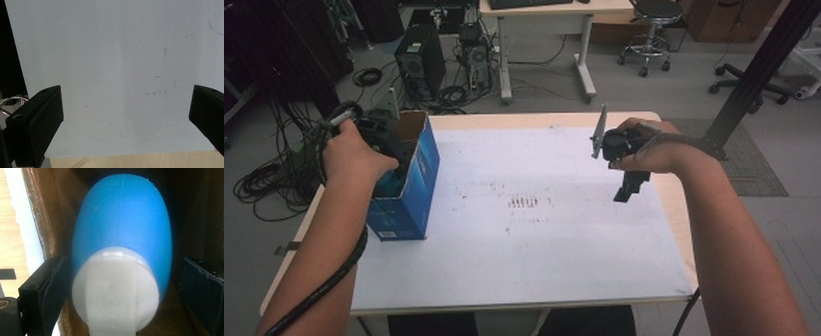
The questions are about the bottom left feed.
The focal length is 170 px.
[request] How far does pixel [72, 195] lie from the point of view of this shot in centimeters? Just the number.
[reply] 13.1
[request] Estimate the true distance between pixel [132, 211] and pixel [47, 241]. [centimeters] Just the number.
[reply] 5.0
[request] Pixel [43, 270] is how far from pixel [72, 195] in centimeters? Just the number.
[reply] 7.6
